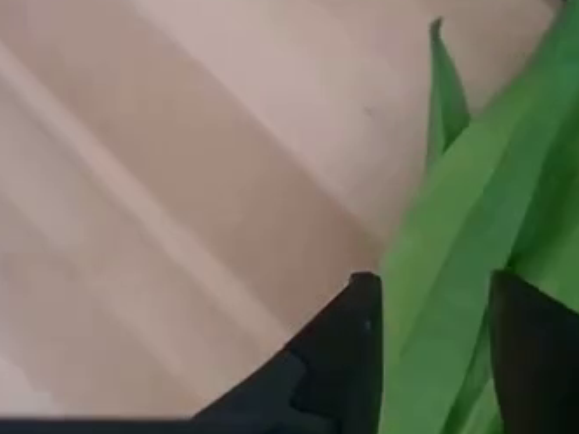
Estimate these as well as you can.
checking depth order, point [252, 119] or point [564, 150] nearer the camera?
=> Of point [252, 119] and point [564, 150], the camera is closer to point [564, 150].
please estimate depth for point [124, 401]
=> Relative to the camera, point [124, 401] sits at a depth of 236 millimeters.
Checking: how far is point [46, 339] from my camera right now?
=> Point [46, 339] is at a depth of 241 millimeters.
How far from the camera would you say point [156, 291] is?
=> Relative to the camera, point [156, 291] sits at a depth of 225 millimeters.
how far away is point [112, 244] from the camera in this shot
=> The depth of point [112, 244] is 227 millimeters.
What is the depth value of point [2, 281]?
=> Point [2, 281] lies at roughly 243 millimeters from the camera.
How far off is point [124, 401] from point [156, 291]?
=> The distance of point [156, 291] from point [124, 401] is about 48 millimeters.
